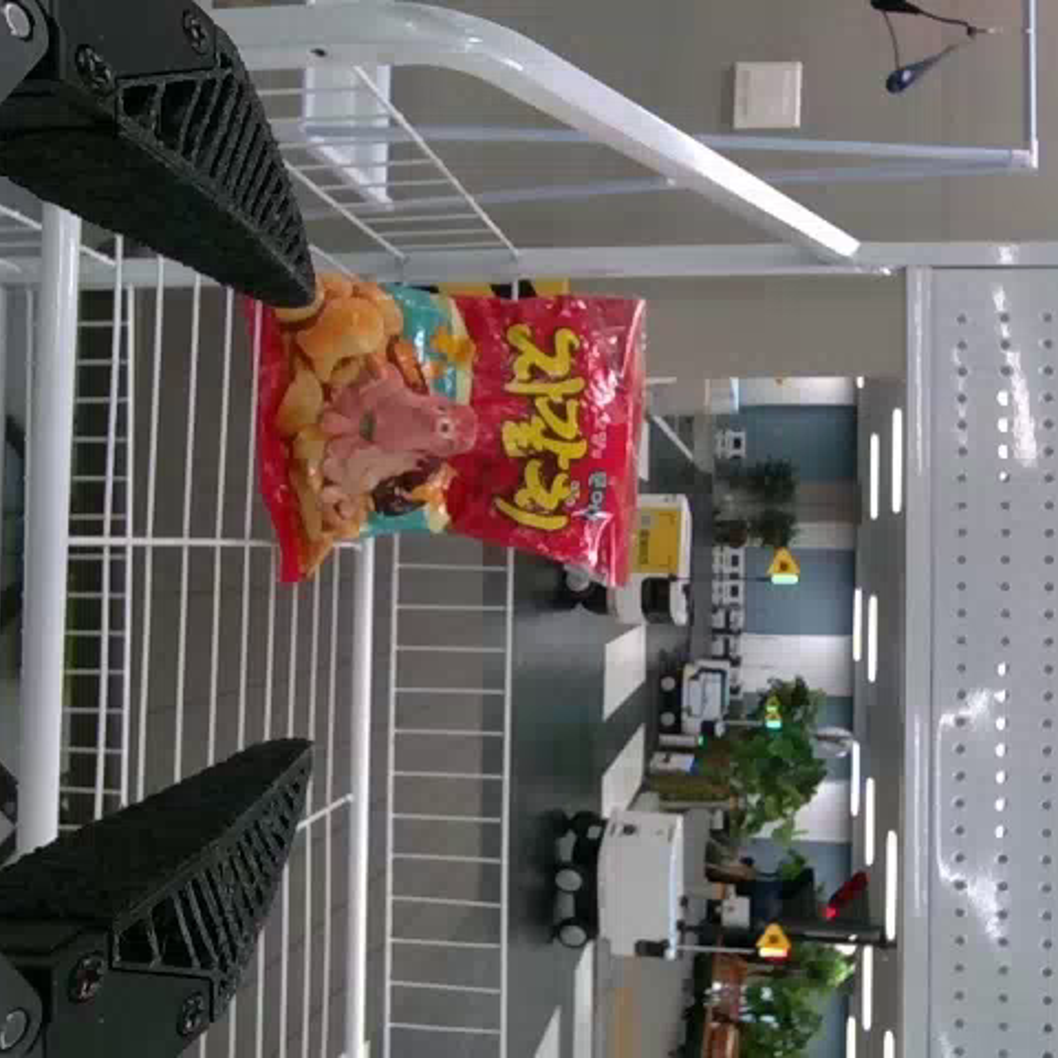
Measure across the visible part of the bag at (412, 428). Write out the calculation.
Physical size ≈ 20.9 cm
Opposite edges: (258, 428), (637, 430)
Apparent size = √((637 − 258)² + (430 − 428)²) = 379 px
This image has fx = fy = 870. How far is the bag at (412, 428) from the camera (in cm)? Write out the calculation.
Depth = focal length × physical size / apparent size = 870 × 20.9 / 379 = 48.0 cm
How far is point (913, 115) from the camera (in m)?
1.496
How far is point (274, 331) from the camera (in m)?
0.437
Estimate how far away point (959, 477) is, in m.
0.518
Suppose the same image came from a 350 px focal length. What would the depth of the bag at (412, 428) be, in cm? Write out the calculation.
Depth = focal length × physical size / apparent size = 350 × 20.9 / 379 = 19.3 cm
